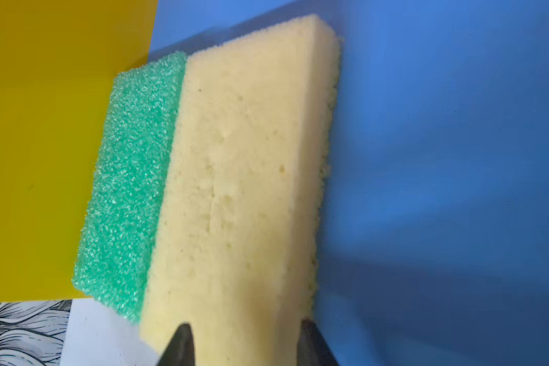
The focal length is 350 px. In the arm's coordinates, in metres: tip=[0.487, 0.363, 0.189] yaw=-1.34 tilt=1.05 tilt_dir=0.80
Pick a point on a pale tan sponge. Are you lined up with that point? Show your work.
Pale tan sponge: at (231, 277)
Where the gripper would land if it went straight down: (260, 337)
Gap right in the picture ≈ -0.012 m
Gap up in the picture ≈ 0.015 m
Picture right, in the arm's axes = (cos(yaw), sin(yaw)) = (cos(-1.34), sin(-1.34)) = (0.229, -0.973)
Picture up, in the arm's axes = (-sin(yaw), cos(yaw)) = (0.973, 0.229)
Move = gap right × picture right + gap up × picture up = -0.012 × (0.229, -0.973) + 0.015 × (0.973, 0.229) = (0.012, 0.015) m
Target = tip + move = (0.487, 0.363) + (0.012, 0.015) = (0.499, 0.378) m
Distance to move = √(0.012² + 0.015²) = 0.019 m
Lined up (within 0.02 m)? 0.019 < 0.02, so yes
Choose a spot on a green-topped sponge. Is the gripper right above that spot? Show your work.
Green-topped sponge: at (135, 151)
Where the gripper would land if it went straight down: (260, 337)
Gap right in the picture ≈ -0.079 m
Gap up in the picture ≈ 0.071 m
Picture right, in the arm's axes = (cos(yaw), sin(yaw)) = (cos(-1.34), sin(-1.34)) = (0.229, -0.973)
Picture up, in the arm's axes = (-sin(yaw), cos(yaw)) = (0.973, 0.229)
Move = gap right × picture right + gap up × picture up = -0.079 × (0.229, -0.973) + 0.071 × (0.973, 0.229) = (0.051, 0.093) m
Target = tip + move = (0.487, 0.363) + (0.051, 0.093) = (0.538, 0.456) m
Distance to move = √(0.051² + 0.093²) = 0.106 m
Lined up (within 0.02 m)? 0.106 ≥ 0.02, so no
